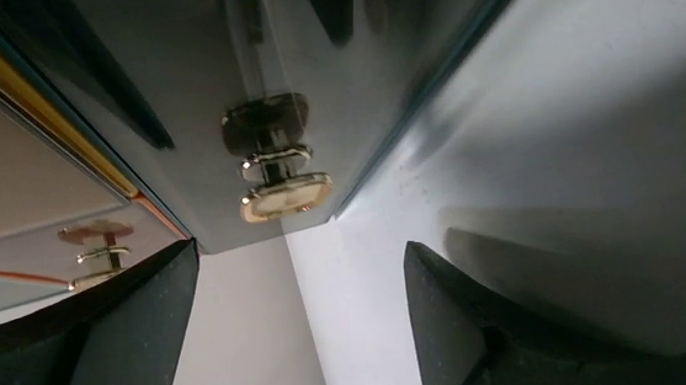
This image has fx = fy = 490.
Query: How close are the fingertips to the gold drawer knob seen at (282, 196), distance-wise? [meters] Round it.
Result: 0.02
